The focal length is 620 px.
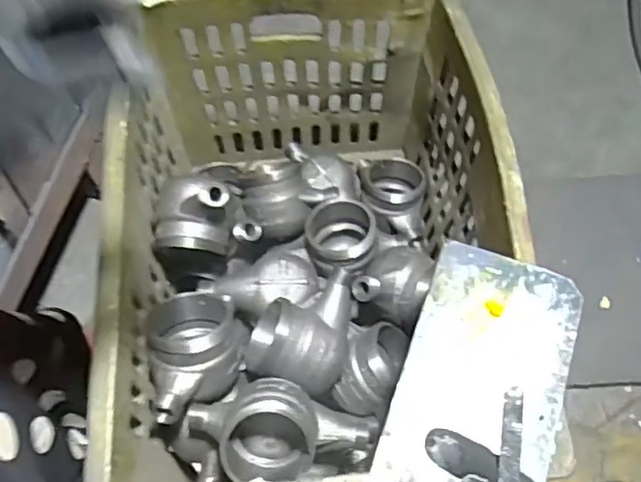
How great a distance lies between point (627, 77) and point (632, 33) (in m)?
0.091

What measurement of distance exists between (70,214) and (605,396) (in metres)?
0.749

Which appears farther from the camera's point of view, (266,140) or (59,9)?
(266,140)

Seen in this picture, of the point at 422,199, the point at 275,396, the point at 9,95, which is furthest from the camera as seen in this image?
the point at 422,199

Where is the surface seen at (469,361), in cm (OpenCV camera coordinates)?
(11.8, 9.5, 48.5)

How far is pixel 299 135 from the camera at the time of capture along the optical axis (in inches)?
36.36

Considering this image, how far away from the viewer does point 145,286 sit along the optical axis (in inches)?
24.83

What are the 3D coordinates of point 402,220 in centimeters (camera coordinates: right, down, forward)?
(10.9, -2.7, 82.5)

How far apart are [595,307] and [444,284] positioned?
0.407m

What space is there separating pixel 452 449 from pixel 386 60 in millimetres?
544

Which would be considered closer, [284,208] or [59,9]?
[59,9]

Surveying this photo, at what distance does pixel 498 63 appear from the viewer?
1.076 m

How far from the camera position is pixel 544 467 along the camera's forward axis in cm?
45.5

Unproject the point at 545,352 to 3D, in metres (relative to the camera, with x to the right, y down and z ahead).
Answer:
(0.180, 0.089, 0.490)

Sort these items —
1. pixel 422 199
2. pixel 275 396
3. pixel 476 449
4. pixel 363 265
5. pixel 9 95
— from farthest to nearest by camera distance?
pixel 422 199 → pixel 363 265 → pixel 275 396 → pixel 476 449 → pixel 9 95

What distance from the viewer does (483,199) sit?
0.621 metres

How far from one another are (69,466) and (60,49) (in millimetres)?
329

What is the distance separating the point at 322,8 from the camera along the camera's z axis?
693 millimetres

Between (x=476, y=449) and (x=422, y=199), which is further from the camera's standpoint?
(x=422, y=199)

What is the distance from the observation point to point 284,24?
42.34 inches

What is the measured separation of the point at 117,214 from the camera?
561mm

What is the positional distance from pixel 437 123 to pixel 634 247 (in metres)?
0.344

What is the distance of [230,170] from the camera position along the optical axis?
2.898 ft
